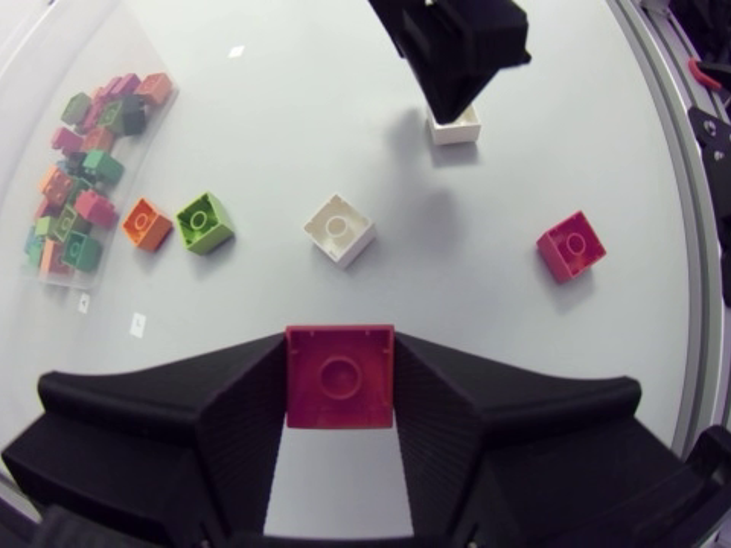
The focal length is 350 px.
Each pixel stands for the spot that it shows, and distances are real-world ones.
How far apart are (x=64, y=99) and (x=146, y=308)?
0.178 m

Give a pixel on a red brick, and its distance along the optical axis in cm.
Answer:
(338, 378), 10.0 cm

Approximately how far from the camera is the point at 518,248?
0.661 ft

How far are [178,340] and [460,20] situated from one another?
9.87 inches

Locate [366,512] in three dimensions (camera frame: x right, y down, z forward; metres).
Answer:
(0.003, 0.149, 0.178)

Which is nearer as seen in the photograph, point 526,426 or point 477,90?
point 526,426

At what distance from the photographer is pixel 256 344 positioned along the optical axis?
86 mm

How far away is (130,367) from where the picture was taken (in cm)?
22.1

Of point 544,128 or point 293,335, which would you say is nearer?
point 293,335

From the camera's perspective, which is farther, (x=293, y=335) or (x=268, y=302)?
(x=268, y=302)

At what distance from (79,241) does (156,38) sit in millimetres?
324

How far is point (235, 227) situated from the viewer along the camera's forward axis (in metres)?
0.233

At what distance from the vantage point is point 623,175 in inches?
7.84

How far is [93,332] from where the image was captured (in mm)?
234

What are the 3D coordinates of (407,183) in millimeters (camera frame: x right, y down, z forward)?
(28, -60, 222)

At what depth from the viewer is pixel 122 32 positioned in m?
0.181

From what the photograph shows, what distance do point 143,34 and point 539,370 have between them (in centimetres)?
40.6

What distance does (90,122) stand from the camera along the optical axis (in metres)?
0.190
